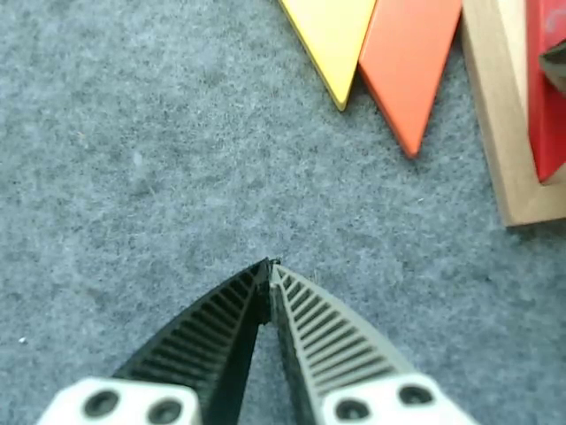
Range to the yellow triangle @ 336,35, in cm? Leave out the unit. 12.6
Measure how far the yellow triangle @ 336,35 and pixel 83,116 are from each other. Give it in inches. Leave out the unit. 3.7
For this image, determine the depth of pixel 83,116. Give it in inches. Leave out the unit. 5.7
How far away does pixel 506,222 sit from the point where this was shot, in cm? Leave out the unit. 12.3
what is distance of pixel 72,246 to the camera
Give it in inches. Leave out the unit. 5.7
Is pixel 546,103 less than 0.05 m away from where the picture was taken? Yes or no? no
